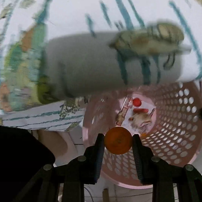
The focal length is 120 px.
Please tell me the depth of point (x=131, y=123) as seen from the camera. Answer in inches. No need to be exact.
about 15 in
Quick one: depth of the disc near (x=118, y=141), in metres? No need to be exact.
about 0.11 m
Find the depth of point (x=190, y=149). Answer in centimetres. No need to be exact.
about 18 cm
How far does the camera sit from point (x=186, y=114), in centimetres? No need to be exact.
about 21 cm
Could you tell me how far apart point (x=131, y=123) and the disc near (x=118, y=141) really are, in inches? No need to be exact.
about 11 in
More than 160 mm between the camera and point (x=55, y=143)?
yes
